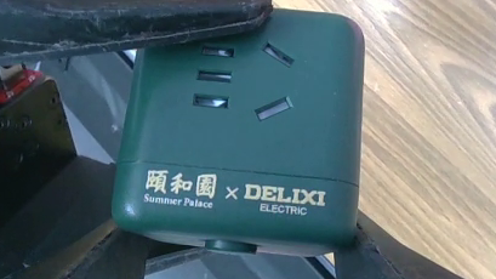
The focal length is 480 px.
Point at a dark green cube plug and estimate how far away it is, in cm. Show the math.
Pixel: (240, 154)
Opposite edges: (125, 124), (360, 136)
Size in the image = √((360 - 125)² + (136 - 124)²) = 235 px
Physical size ≈ 5.6 cm
Depth = focal length · physical size / size in the image = 480 · 5.6 / 235 = 11.4 cm
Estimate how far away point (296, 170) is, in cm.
10.9
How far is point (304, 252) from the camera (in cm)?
12.0
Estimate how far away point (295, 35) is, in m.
0.117
